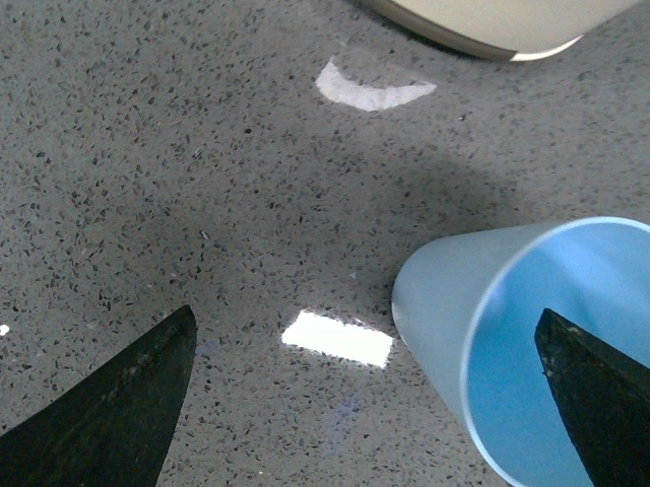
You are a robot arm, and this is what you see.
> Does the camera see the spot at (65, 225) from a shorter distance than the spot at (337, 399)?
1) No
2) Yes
2)
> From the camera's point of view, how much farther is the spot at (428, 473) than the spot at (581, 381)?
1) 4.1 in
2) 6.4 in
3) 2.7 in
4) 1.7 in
1)
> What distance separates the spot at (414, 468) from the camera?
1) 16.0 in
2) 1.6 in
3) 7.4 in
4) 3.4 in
3)
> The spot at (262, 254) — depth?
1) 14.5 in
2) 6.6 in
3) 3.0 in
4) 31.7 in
2)
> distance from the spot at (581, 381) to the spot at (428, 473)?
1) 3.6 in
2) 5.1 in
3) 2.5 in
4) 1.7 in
2)
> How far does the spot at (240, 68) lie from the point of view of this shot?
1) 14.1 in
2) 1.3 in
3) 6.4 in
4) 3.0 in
3)
